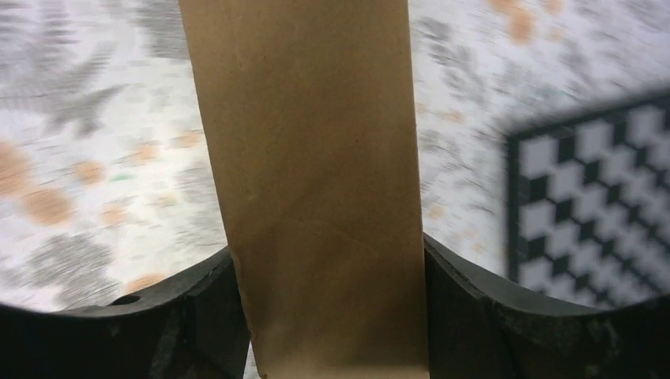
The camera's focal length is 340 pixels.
1. Which is nearer to the camera, would you say: the spot at <69, 192> or the spot at <513, 227>?
The spot at <69, 192> is nearer.
2. depth of the spot at <254, 61>
Answer in m. No need to be exact.
Depth: 0.10 meters.
3. Judging by depth only, is the spot at <338, 156> nearer to the viewer than the spot at <498, 162>?
yes
4. How far is the spot at <104, 303> from me, looking through this camera (m)? No need to be exact.
That's 0.29 meters.
